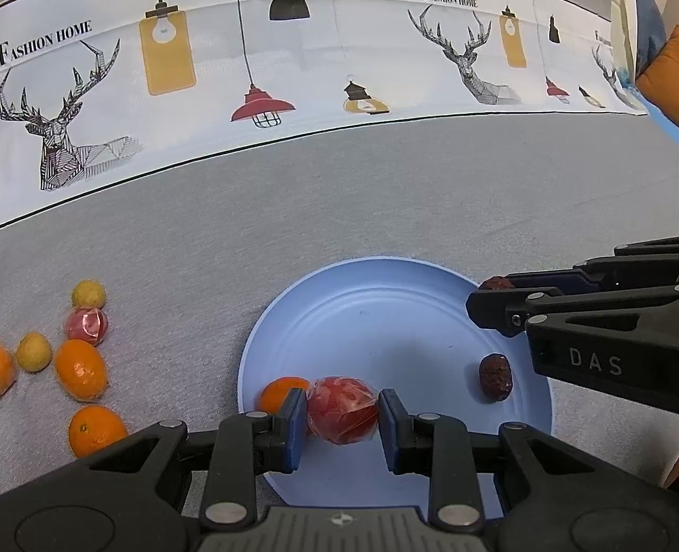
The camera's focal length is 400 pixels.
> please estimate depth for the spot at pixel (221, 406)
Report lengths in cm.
approx. 22.8 centimeters
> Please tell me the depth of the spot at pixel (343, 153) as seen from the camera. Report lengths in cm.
approx. 41.9 centimeters
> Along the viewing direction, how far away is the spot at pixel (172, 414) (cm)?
approx. 21.9 centimeters
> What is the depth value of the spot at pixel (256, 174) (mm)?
approx. 380 millimeters
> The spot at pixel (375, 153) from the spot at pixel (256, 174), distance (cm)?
approx. 13.5 centimeters
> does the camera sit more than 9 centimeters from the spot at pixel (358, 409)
yes
